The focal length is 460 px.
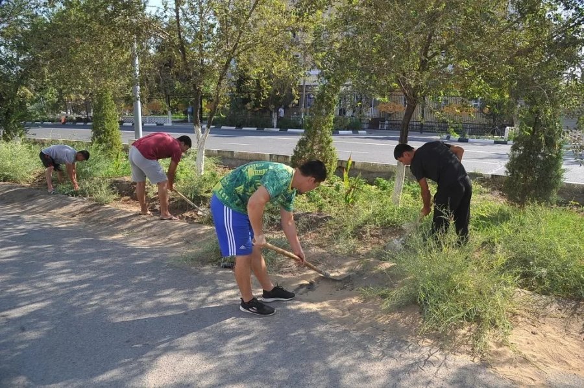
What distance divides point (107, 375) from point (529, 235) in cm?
404

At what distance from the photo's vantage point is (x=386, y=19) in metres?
4.83

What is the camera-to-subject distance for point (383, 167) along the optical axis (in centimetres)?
953

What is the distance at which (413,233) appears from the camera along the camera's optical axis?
4.48 meters

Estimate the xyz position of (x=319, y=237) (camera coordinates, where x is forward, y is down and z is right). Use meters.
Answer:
(5.80, 0.56, 0.35)

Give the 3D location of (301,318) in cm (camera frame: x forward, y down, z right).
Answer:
(369, 101, 8)

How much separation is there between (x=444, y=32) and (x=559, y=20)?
1.14 meters

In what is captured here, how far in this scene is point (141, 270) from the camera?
4.74 meters

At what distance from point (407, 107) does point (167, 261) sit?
12.2 feet

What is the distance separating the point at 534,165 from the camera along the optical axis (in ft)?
20.6

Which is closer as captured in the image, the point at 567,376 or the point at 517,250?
the point at 567,376

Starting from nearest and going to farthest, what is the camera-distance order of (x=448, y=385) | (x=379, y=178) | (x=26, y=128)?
(x=448, y=385) < (x=379, y=178) < (x=26, y=128)

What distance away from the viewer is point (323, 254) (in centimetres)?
514

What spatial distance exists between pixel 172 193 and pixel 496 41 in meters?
5.47

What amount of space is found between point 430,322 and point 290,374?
1.17 meters

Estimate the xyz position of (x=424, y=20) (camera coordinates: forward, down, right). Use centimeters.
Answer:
(462, -176, 134)

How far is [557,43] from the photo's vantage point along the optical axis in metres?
4.66

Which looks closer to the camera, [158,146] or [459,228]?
[459,228]

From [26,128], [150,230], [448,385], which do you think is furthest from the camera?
[26,128]

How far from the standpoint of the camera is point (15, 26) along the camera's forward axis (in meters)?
10.6

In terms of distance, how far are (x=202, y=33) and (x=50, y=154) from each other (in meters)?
3.80

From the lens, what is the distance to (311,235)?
19.4 ft

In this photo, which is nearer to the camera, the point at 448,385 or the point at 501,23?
the point at 448,385
